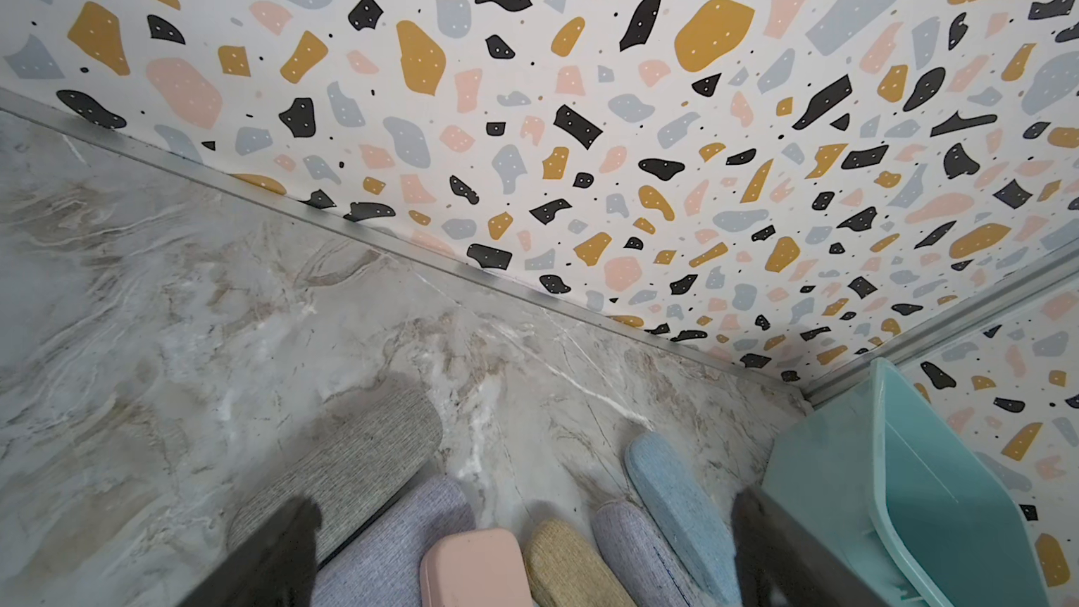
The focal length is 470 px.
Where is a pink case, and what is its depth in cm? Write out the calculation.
Location: (471, 572)
Endpoints: (422, 601), (529, 589)
Apparent size = sqrt((529 - 422)^2 + (601 - 589)^2) = 108 px
Actual size ≈ 7.2 cm
Distance from the camera = focal length * actual size / apparent size = 470 * 7.2 / 108 = 31.3 cm
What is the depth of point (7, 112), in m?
0.379
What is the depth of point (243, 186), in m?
0.460
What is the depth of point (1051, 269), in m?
0.618
